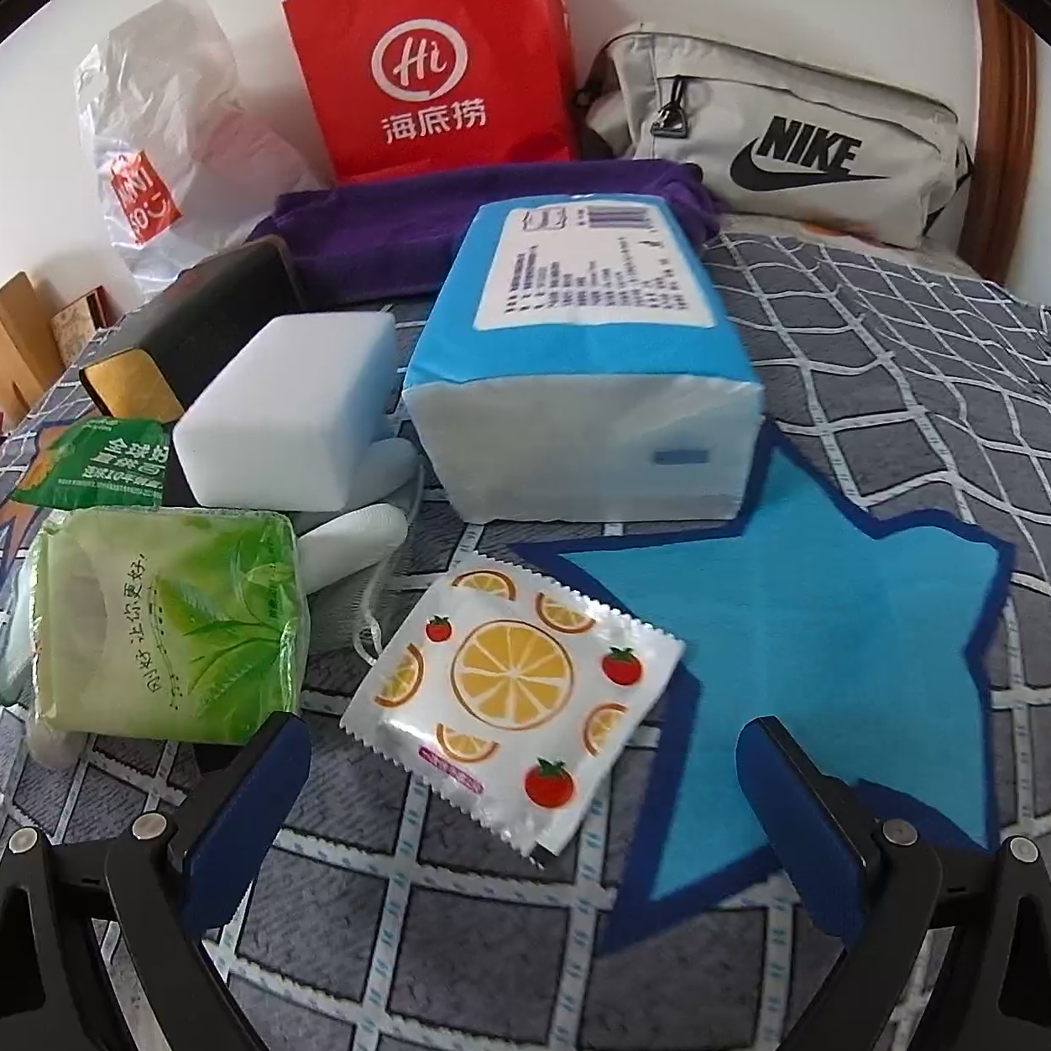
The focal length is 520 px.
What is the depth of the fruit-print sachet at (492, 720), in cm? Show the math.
Real size ≈ 6.1 cm
Edge pixels: (444, 797), (573, 592)
Size in the image = √((573 - 444)² + (797 - 592)²) = 242 px
Depth = focal length · real size / size in the image = 520 · 6.1 / 242 = 13.1 cm
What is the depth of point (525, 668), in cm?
12.4
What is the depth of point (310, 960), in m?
0.090
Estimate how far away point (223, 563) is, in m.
0.107
